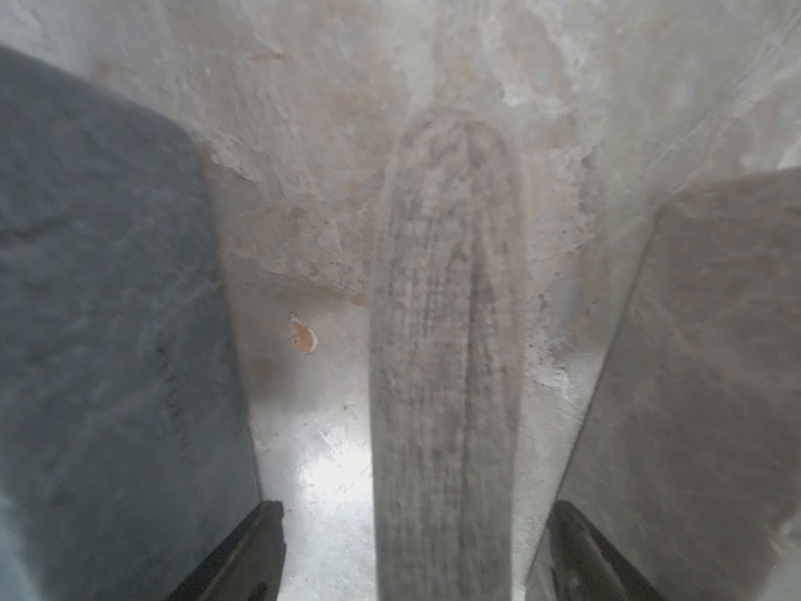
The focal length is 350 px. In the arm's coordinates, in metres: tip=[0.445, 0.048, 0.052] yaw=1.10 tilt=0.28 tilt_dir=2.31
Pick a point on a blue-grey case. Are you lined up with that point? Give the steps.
Blue-grey case: at (63, 309)
Going straight down, the gripper lands at: (407, 441)
Error right in the image: about -0.063 m
Error up in the image: about 0.056 m
Image right, in the arm's axes = (cos(yaw), sin(yaw)) = (cos(1.10), sin(1.10)) = (0.454, 0.891)
Image up, in the arm's axes = (-sin(yaw), cos(yaw)) = (-0.891, 0.454)
Move = error right * image right + error up * image up = -0.063 * (0.454, 0.891) + 0.056 * (-0.891, 0.454) = (-0.078, -0.031) m
Target = tip + move = (0.445, 0.048) + (-0.078, -0.031) = (0.367, 0.017) m
Distance to move = sqrt((-0.078)^2 + (-0.031)^2) = 0.084 m
Lined up (within 0.02 m)? 0.084 >= 0.02, so no
